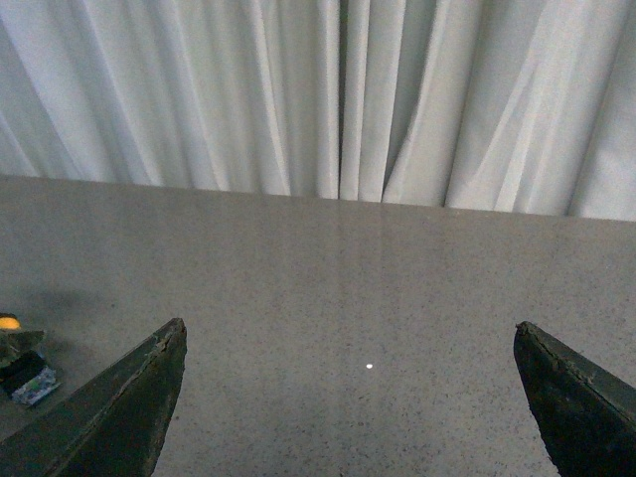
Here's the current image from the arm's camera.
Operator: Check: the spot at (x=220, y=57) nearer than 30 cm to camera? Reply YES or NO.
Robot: NO.
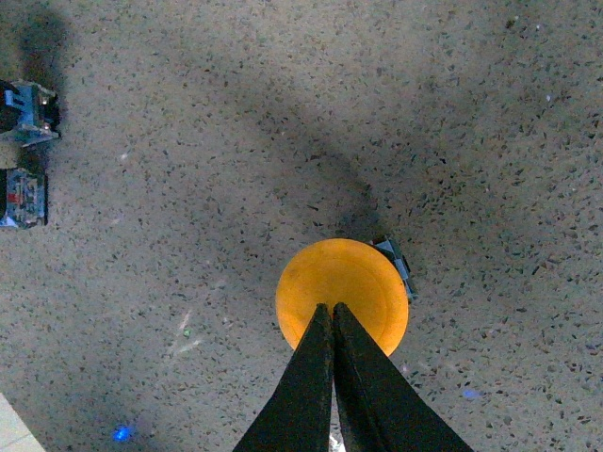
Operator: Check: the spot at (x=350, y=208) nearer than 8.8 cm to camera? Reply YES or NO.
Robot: NO.
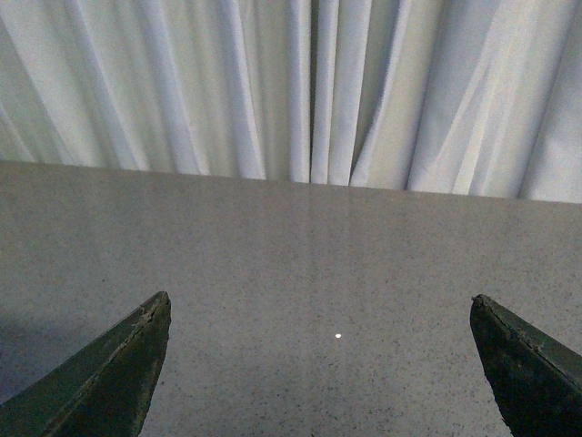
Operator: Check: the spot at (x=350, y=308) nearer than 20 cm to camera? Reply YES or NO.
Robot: NO.
